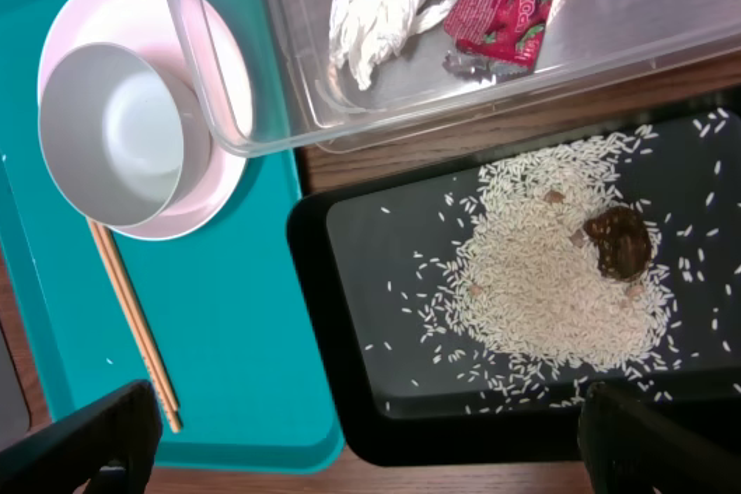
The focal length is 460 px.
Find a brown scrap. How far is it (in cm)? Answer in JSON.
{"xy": [619, 241], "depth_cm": 24.4}
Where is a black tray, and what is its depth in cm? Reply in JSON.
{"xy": [360, 396], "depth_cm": 33.1}
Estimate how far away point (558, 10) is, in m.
0.25
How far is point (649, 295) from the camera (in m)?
0.27
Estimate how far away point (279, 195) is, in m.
0.33
